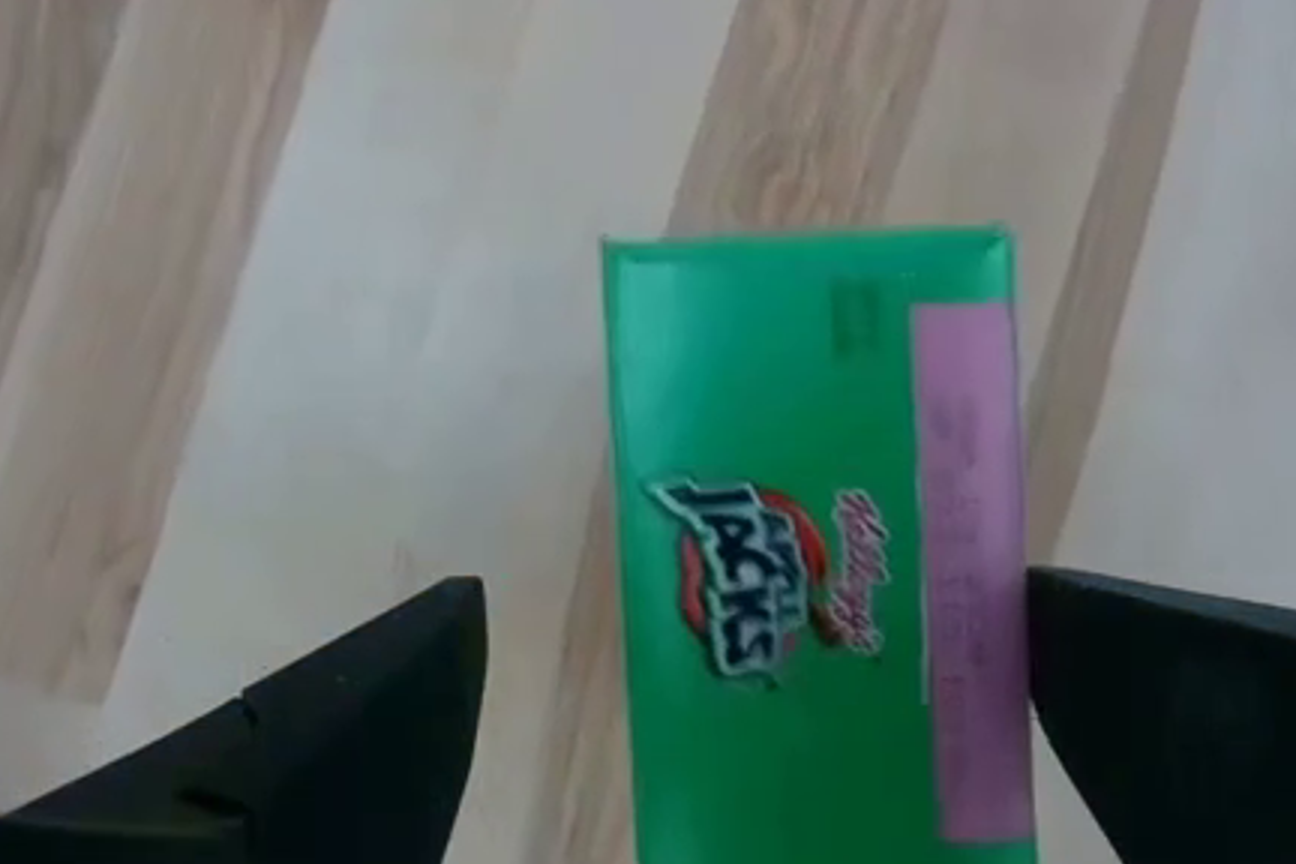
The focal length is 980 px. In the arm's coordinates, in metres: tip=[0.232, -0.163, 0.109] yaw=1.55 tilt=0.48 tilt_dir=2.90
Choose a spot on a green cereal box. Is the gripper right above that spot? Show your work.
Green cereal box: at (817, 577)
Spot straight below the gripper: (750, 620)
Error right in the image ≈ 0.004 m
Error up in the image ≈ 0.005 m
Image right, in the arm's axes = (cos(yaw), sin(yaw)) = (cos(1.55), sin(1.55)) = (0.021, 1.000)
Image up, in the arm's axes = (-sin(yaw), cos(yaw)) = (-1.000, 0.021)
Move = error right · image right + error up · image up = 0.004 · (0.021, 1.000) + 0.005 · (-1.000, 0.021) = (-0.005, 0.004) m
New position = tip + move = (0.232, -0.163) + (-0.005, 0.004) = (0.227, -0.159) m
Length of the move = √((-0.005)² + 0.004²) = 0.006 m
Lined up (within 0.02 m)? 0.006 < 0.02, so yes
